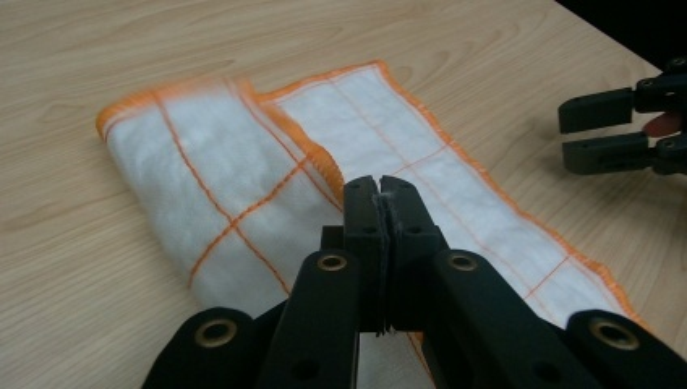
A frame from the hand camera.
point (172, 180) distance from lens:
6.5 inches
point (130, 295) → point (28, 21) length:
7.8 inches
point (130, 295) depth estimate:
5.7 inches
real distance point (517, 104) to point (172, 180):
10.0 inches
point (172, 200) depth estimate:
6.4 inches
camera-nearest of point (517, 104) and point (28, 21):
Point (28, 21)
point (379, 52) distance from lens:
10.9 inches
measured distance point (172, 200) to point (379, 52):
7.7 inches
